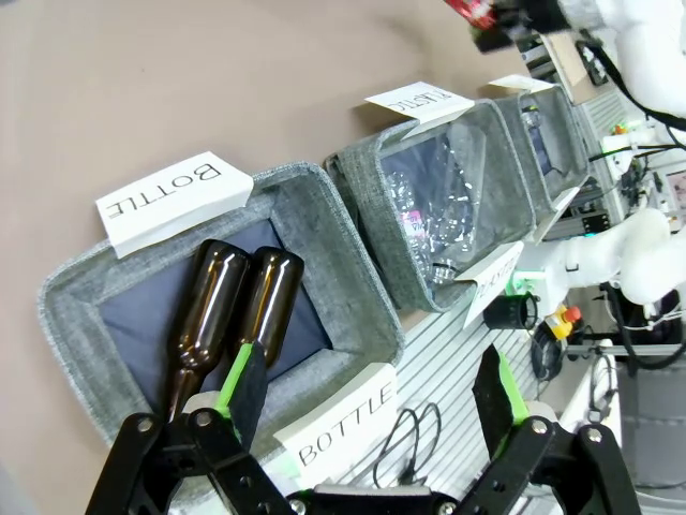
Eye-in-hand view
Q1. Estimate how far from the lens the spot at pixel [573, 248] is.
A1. Approx. 77.4cm

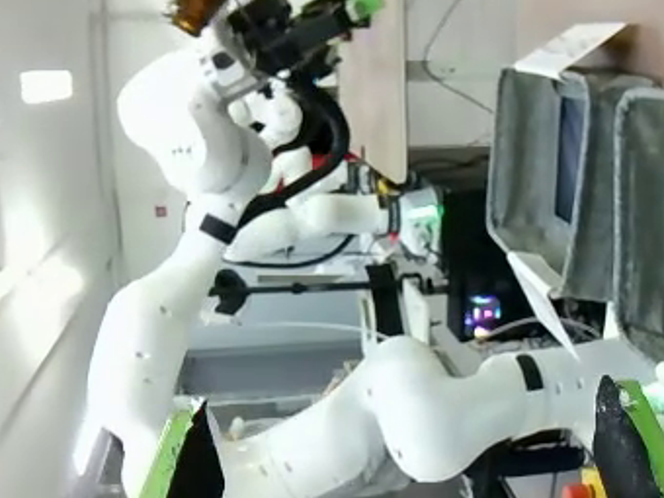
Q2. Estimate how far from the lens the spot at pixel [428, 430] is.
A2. Approx. 75.4cm

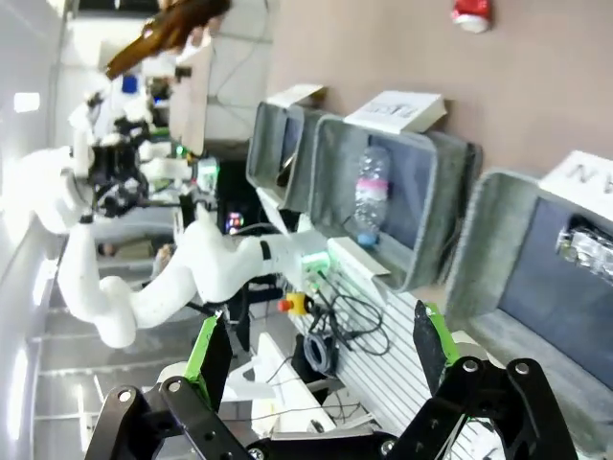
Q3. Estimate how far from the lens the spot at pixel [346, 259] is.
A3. Approx. 55.5cm

